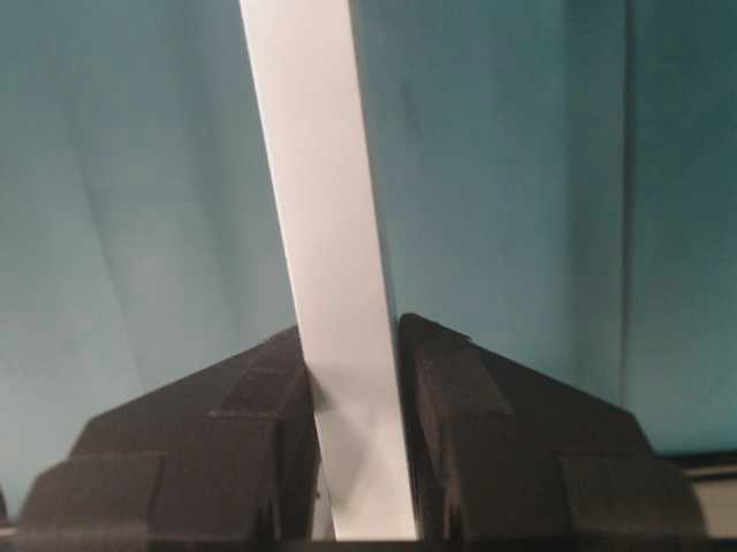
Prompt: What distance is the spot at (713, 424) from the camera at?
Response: About 50.1cm

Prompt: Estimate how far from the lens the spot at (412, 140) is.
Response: About 44.5cm

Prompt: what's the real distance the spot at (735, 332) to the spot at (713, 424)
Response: About 6.9cm

